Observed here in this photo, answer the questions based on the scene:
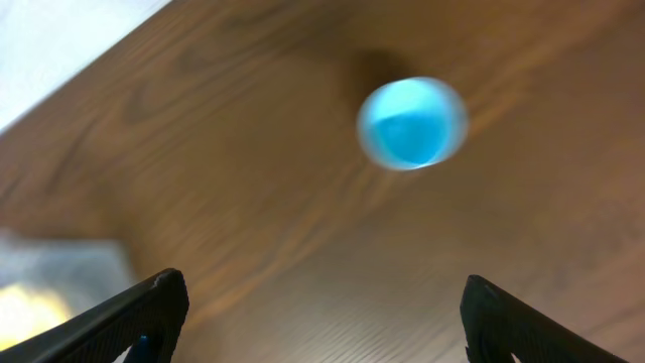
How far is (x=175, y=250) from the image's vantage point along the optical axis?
37.9 centimetres

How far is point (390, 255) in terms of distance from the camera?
1.149 ft

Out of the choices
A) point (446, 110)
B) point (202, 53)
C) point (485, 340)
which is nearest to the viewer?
point (485, 340)

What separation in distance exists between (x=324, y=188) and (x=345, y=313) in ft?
0.449

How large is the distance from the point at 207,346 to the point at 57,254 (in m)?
0.218

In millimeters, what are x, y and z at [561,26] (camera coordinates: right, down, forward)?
(260, -165, 347)

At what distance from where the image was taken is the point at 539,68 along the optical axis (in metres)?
0.347

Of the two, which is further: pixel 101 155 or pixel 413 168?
pixel 101 155

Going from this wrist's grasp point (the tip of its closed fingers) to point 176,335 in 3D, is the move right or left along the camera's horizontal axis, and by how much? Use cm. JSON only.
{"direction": "left", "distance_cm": 4.2}

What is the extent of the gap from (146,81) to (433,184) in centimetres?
36.1

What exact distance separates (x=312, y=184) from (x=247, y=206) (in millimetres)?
79

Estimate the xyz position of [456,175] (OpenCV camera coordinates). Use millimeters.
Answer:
(146, -5, 349)

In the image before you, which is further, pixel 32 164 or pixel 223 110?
pixel 32 164

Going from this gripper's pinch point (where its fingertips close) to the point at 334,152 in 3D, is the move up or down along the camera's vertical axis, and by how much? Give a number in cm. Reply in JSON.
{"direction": "up", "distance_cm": 6.5}

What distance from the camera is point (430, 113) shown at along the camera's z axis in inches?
12.31

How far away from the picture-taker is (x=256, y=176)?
374mm

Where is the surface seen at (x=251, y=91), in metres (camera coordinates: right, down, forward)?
(-0.080, -0.104, 0.383)

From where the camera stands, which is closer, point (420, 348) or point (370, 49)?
point (420, 348)

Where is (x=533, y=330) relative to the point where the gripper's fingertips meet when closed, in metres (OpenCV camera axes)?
(0.042, -0.005, -0.031)

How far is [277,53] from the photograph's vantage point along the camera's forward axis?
38.2 centimetres

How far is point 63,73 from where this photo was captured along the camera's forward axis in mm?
391

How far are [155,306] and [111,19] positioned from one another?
0.405m

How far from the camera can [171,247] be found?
38.0cm

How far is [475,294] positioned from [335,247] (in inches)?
10.84

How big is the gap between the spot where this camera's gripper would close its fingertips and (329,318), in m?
0.282

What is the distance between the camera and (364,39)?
371 mm

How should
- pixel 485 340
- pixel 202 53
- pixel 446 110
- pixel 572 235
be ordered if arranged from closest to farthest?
pixel 485 340 → pixel 446 110 → pixel 572 235 → pixel 202 53
